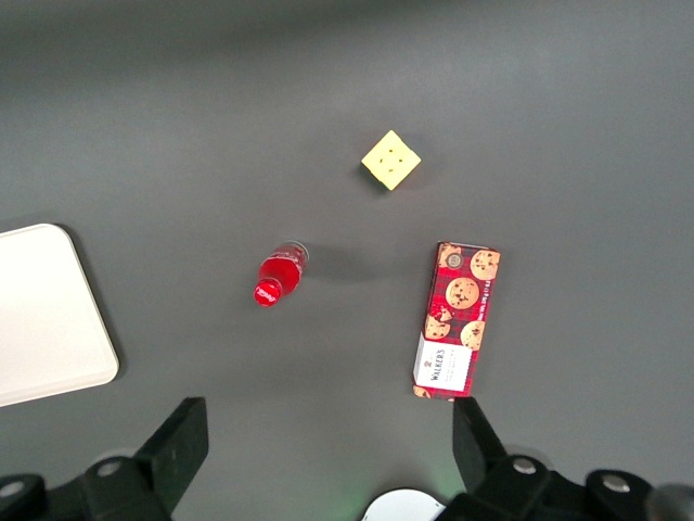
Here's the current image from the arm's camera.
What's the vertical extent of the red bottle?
approx. 0.19 m
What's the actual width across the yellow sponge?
approx. 0.06 m
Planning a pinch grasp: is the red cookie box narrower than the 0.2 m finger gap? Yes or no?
yes
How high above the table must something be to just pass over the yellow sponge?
approx. 0.06 m
